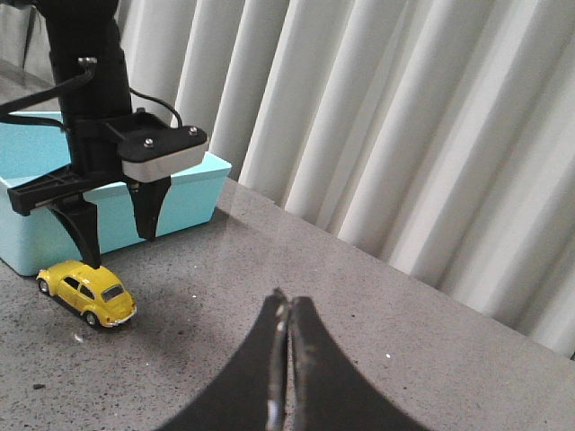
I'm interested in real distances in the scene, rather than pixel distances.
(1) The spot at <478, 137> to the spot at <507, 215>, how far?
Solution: 0.133 m.
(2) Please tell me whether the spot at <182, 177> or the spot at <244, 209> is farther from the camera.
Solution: The spot at <244, 209>.
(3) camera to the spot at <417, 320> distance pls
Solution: 0.636 m.
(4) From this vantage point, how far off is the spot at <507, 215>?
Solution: 0.689 m.
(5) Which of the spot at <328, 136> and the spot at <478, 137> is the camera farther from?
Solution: The spot at <328, 136>.
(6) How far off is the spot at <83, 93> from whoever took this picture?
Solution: 0.333 m.
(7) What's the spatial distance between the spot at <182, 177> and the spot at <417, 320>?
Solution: 0.388 m.
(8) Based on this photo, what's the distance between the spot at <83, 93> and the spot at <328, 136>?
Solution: 0.498 m.
